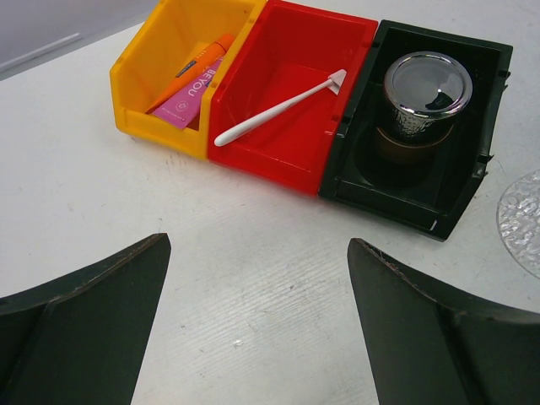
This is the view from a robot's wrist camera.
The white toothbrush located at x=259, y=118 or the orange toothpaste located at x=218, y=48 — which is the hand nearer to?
white toothbrush

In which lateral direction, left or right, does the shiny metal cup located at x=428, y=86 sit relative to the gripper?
right

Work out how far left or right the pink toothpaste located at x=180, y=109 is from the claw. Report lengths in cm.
9.2 to the left

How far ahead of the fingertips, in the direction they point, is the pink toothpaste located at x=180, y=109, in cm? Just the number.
22.3

